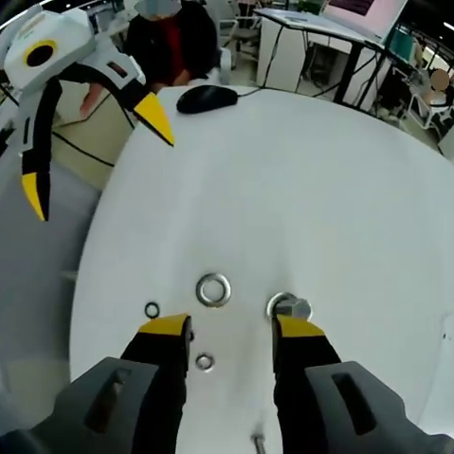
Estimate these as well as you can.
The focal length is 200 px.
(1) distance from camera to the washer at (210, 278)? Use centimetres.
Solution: 20.3cm.
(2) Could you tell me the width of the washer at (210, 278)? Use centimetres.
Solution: 3.5cm.
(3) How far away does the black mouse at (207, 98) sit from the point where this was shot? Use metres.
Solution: 0.288m.
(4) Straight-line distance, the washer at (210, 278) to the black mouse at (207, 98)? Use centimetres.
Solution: 28.7cm.
